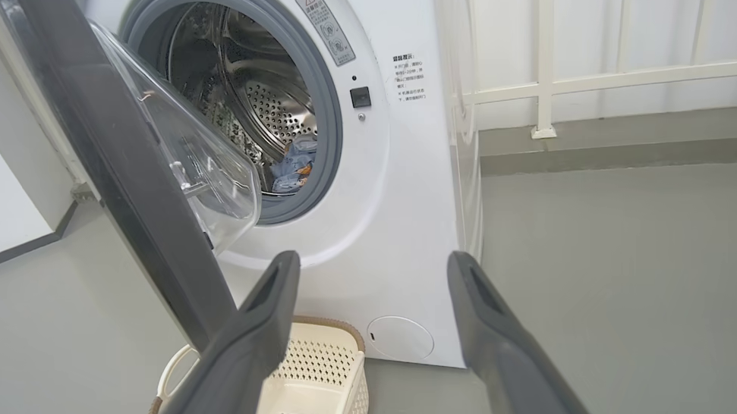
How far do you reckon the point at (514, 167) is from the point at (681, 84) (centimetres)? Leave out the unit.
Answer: 46.1
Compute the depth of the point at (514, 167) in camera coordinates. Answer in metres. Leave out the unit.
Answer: 1.086
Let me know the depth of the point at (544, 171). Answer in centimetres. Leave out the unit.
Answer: 109.1
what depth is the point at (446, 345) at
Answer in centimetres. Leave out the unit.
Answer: 54.0
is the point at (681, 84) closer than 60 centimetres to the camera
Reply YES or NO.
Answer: NO
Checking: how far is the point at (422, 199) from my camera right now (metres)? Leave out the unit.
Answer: 0.424
